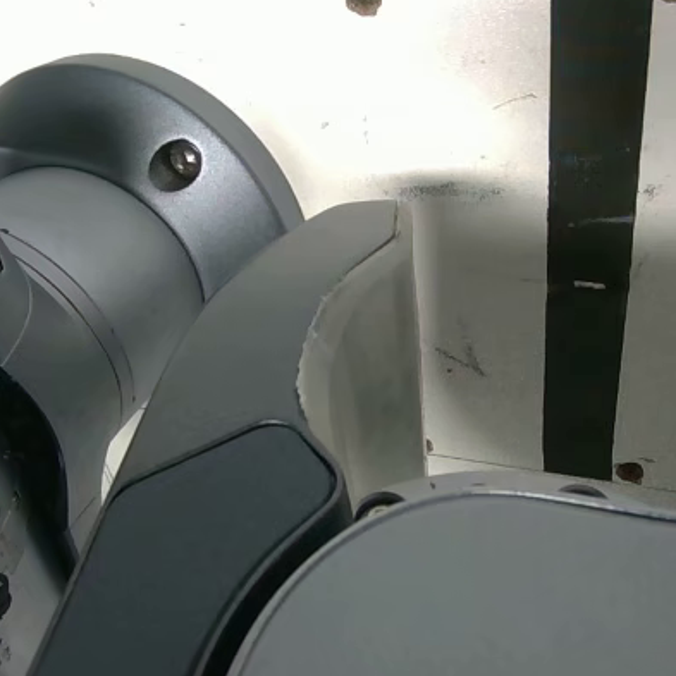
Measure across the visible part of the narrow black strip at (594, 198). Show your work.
Actual size ≈ 2.0 cm
Edge pixels: (548, 194), (636, 202)
Size in pixels = sqrt((636 - 548)^2 + (202 - 194)^2) = 88 px
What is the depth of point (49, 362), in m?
0.127
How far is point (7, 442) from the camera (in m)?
0.123
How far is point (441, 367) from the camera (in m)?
0.195
